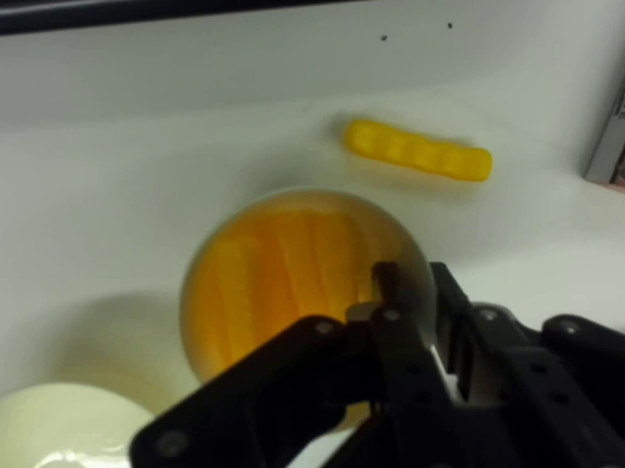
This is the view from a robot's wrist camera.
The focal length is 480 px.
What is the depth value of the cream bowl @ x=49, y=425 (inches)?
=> 6.7in.
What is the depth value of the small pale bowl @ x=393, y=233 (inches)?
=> 6.6in.
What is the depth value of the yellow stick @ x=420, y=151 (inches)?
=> 6.6in.
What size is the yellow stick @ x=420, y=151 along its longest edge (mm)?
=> 53mm.
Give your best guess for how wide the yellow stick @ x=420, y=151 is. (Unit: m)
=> 0.012m.
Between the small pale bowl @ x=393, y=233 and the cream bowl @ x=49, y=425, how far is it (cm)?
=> 13.8cm.
